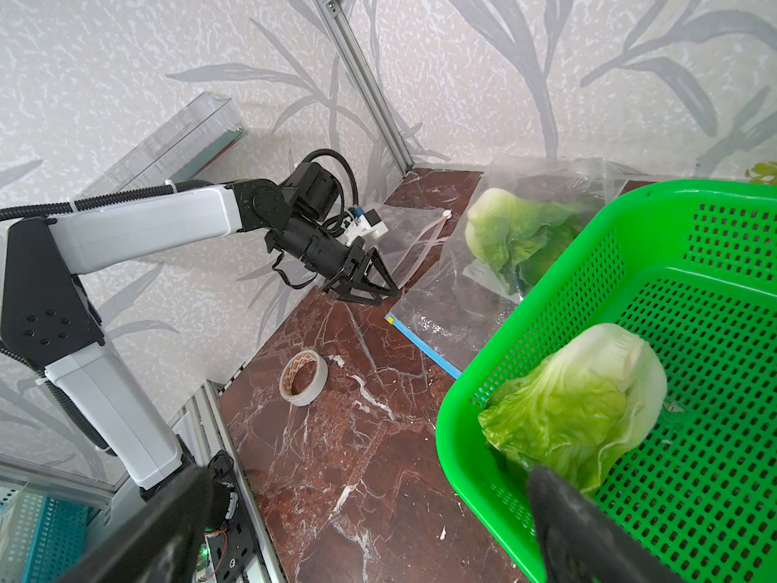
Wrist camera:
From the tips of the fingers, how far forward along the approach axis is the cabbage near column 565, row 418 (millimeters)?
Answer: 130 mm.
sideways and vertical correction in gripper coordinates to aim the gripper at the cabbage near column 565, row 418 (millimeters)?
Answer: Right by 158 mm and down by 110 mm.
